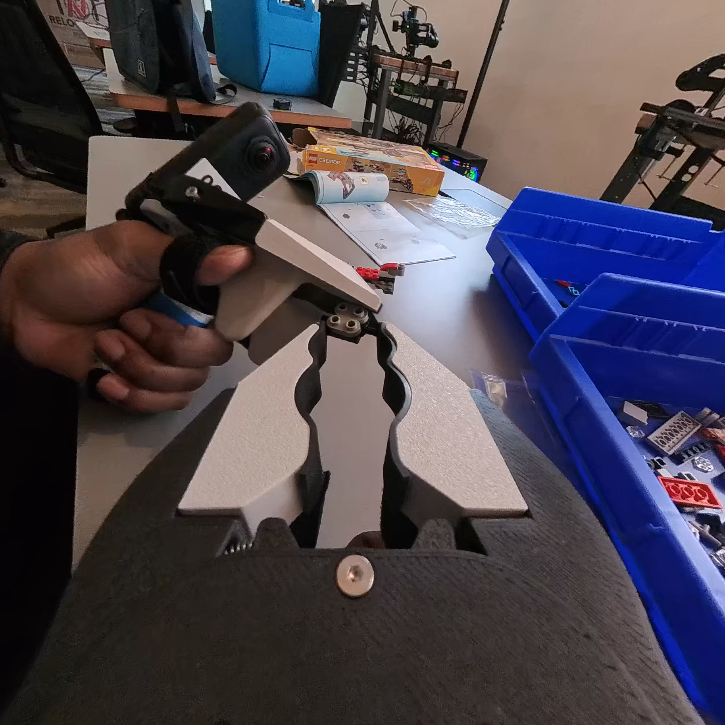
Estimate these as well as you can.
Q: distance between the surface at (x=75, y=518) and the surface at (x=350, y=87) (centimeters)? 479.8 cm
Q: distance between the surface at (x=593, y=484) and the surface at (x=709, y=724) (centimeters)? 9.9 cm
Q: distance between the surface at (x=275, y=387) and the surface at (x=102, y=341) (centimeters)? 12.3 cm
